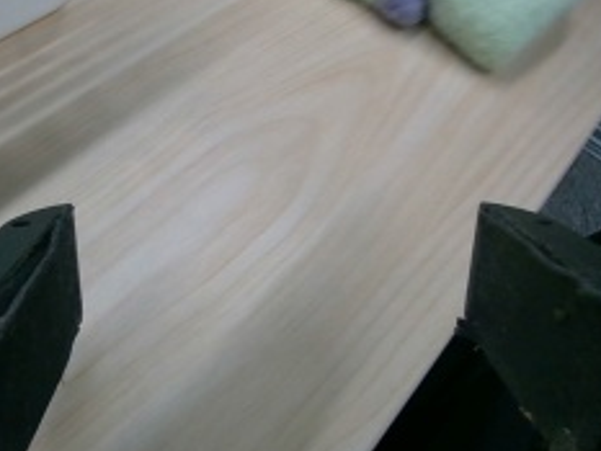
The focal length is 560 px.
Between the surface at (228, 349) and the surface at (594, 117), the more distant from the lens is the surface at (594, 117).
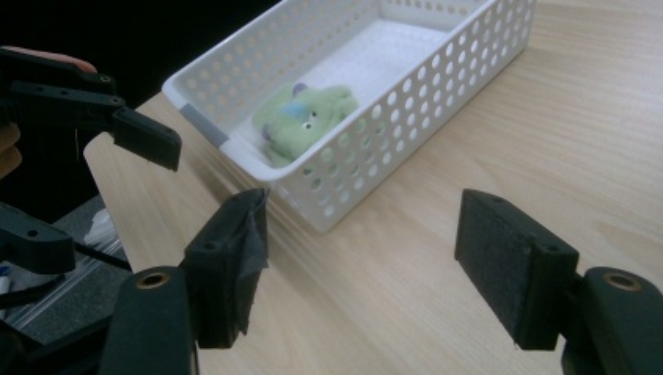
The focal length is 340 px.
Between the surface at (346, 258) and the surface at (586, 295), the more distant from the lens is the surface at (346, 258).
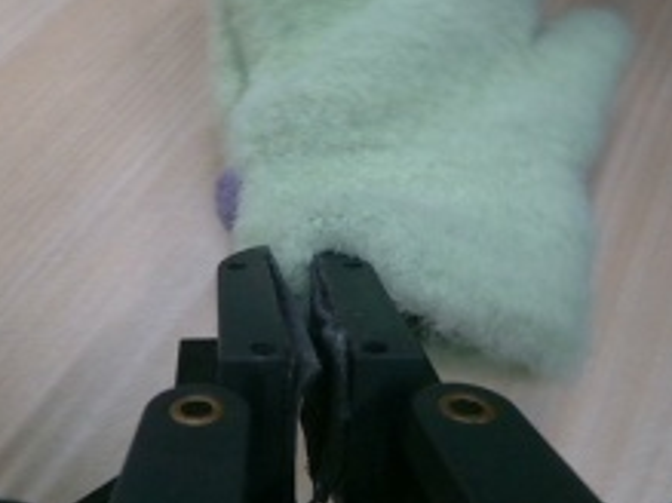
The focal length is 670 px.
Between the surface at (182, 476) and the surface at (664, 498), the more distant from the lens is the surface at (664, 498).
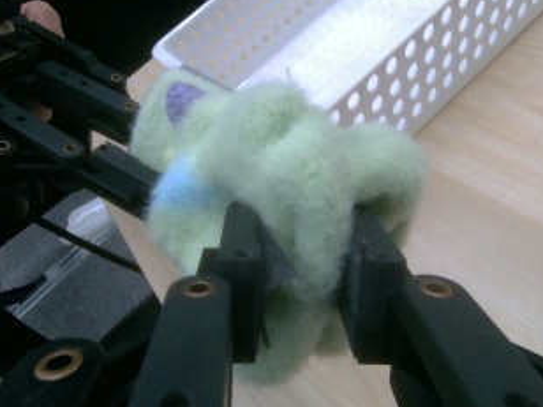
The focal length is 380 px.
Between the surface at (90, 161) and the surface at (115, 242), the more distant from the lens is the surface at (115, 242).
